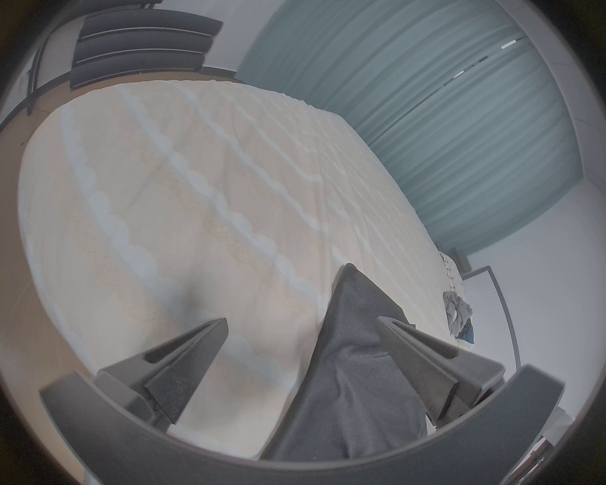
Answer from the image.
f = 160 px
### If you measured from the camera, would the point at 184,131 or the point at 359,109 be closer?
the point at 184,131

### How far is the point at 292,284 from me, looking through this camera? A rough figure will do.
0.14 metres

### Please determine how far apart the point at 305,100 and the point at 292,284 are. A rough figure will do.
1.70 metres

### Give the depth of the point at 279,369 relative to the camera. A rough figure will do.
0.10 metres

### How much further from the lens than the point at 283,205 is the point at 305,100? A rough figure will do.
1.02 metres

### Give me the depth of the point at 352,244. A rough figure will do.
0.24 metres

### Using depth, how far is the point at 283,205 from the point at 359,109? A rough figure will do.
1.52 metres

